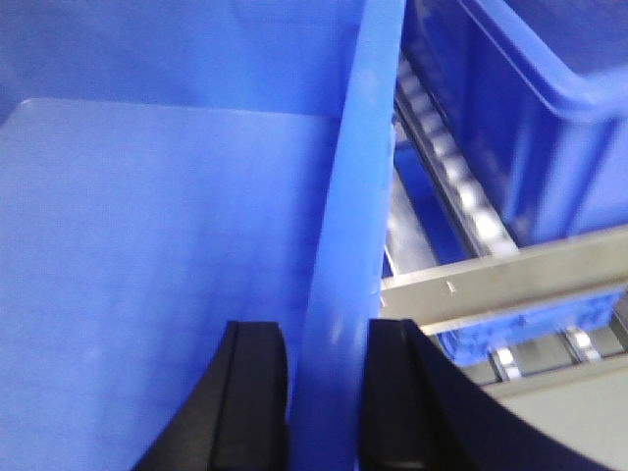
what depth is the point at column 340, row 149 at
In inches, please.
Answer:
5.2 inches
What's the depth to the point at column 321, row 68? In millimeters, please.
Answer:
354 millimeters
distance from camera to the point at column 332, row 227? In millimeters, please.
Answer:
116 millimeters
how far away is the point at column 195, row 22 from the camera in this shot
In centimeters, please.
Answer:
33.5 centimeters
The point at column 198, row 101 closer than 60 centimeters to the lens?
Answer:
yes
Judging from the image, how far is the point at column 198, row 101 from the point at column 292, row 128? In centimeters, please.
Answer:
7.0 centimeters
